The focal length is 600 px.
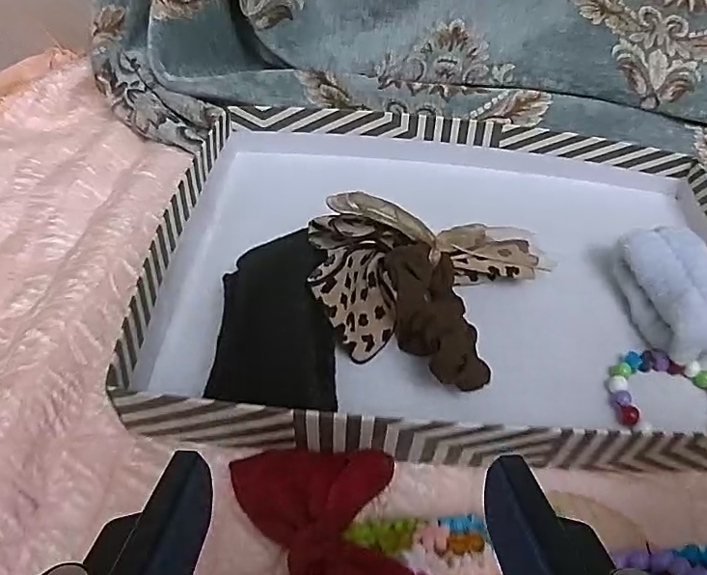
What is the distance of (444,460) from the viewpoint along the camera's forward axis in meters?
0.23

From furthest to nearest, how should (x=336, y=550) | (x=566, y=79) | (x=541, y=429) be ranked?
(x=566, y=79)
(x=541, y=429)
(x=336, y=550)

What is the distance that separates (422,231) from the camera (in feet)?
0.93

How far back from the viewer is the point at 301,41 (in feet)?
1.48

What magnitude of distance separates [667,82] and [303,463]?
410 mm

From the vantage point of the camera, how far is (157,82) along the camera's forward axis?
1.413 feet

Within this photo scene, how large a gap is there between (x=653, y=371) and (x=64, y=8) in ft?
1.93

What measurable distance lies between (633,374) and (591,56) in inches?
10.58

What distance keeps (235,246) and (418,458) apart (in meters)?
0.16

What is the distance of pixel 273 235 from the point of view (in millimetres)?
338

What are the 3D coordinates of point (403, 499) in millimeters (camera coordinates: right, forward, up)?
(21, 230, -85)

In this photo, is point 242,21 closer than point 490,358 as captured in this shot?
No

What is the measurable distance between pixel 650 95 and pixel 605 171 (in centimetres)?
10.6

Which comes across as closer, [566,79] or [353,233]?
[353,233]

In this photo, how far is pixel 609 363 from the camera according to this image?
11.03 inches

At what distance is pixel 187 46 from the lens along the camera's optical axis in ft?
1.41

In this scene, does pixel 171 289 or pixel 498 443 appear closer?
pixel 498 443

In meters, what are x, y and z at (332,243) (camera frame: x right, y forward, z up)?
(-0.010, 0.281, 0.021)

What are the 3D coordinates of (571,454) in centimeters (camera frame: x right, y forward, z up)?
(9.0, 22.6, -6.7)

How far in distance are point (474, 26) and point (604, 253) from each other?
21.1cm

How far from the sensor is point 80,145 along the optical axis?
41.1 centimetres

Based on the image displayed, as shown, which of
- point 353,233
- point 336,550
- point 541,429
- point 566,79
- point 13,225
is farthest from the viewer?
point 566,79

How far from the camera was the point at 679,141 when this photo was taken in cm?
42.4
